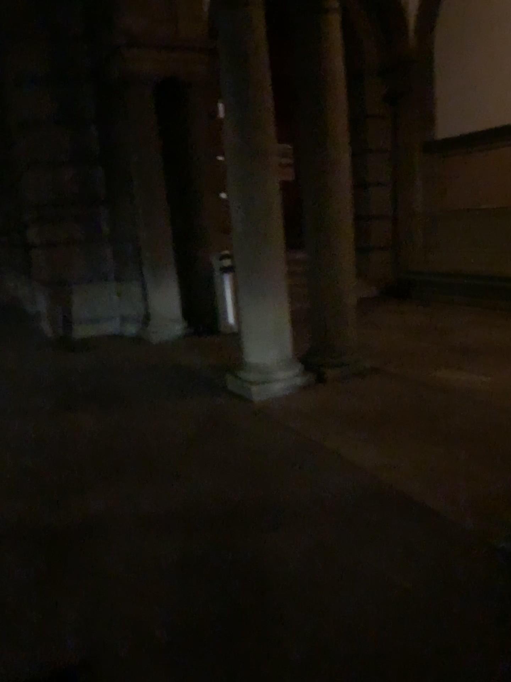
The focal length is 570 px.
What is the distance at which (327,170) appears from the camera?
4.67 meters

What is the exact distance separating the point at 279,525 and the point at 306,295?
8.69ft

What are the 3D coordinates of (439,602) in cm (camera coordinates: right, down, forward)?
(67, 97, 206)

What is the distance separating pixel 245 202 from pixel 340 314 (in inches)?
50.1

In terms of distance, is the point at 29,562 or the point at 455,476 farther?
the point at 455,476

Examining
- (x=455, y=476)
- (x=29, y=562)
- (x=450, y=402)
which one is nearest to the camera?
(x=29, y=562)

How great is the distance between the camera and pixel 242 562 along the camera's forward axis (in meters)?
2.42

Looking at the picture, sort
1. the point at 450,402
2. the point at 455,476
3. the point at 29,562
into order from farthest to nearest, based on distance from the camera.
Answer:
the point at 450,402, the point at 455,476, the point at 29,562

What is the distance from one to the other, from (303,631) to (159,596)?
609mm

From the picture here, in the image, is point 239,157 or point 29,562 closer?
point 29,562

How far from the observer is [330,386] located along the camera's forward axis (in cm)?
461

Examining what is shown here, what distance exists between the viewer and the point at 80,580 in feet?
7.93

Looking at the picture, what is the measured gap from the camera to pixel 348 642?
1926mm

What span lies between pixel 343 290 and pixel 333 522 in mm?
2582

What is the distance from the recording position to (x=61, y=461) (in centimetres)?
363

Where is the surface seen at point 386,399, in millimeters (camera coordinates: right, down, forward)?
(963, 483, 4176)

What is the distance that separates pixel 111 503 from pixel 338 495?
46.8 inches

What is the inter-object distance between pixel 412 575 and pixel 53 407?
11.0 feet

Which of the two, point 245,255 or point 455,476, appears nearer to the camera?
point 455,476

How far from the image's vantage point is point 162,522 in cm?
279

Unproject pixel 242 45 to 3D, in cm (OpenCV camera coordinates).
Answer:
(-9, -211, 418)

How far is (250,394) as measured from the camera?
4539 mm

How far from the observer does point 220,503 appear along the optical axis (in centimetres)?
291
